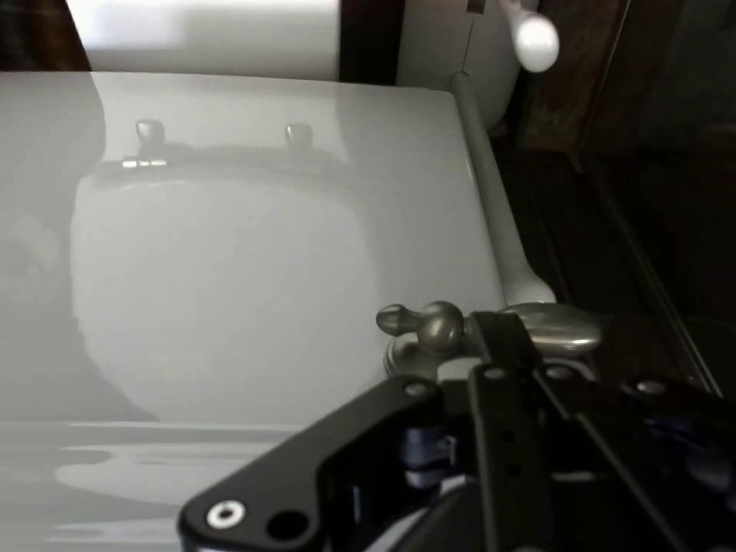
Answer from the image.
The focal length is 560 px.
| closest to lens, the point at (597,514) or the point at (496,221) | The point at (597,514) |
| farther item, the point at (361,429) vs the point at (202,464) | The point at (202,464) |
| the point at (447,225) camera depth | 30.9 cm |
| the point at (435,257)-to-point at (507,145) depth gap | 44.5 cm |
